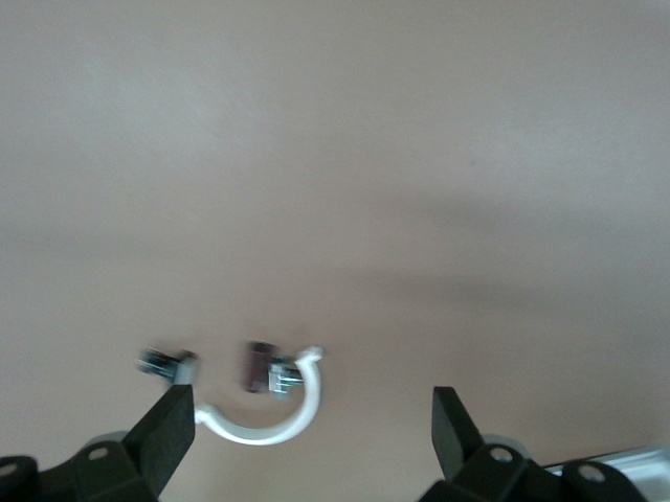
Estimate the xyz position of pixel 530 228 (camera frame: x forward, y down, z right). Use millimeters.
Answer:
(512, -34, 243)

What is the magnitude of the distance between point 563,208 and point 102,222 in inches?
22.57

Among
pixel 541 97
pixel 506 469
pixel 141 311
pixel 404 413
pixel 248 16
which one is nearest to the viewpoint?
pixel 506 469

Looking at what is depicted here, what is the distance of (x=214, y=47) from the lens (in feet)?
1.479

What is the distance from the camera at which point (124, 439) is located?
0.377 ft

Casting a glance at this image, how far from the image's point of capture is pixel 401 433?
57.8cm

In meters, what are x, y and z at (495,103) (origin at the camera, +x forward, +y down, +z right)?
(0.474, -0.179, 0.185)

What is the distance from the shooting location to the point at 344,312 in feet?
1.742

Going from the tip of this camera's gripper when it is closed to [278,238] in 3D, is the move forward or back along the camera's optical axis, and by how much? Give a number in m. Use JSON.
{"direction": "forward", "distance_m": 0.341}

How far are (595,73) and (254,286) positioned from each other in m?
0.481

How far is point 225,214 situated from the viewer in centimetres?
49.6

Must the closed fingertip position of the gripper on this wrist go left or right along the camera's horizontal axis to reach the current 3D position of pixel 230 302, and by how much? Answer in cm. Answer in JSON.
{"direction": "left", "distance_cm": 12.8}

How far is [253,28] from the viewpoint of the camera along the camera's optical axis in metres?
0.448

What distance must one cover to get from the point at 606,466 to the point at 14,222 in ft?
2.008

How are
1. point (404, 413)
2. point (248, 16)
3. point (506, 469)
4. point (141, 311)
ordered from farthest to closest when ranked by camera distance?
1. point (404, 413)
2. point (141, 311)
3. point (248, 16)
4. point (506, 469)

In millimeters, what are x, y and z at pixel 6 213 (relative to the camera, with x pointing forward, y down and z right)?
(488, -51, -402)

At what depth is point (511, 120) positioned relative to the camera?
48.0 centimetres

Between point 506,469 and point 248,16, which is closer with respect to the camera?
point 506,469

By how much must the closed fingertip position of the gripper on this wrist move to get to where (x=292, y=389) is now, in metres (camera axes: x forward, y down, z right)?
(0.392, 0.122, -0.052)

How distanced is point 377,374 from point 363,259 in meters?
0.164

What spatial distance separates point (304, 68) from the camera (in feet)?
1.506

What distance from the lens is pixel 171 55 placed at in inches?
17.77

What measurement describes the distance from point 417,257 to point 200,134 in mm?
302

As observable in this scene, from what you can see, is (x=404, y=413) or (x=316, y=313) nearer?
(x=316, y=313)

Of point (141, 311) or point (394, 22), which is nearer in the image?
point (394, 22)

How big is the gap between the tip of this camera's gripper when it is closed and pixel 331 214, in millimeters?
354

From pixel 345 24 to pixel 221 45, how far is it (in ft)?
0.463
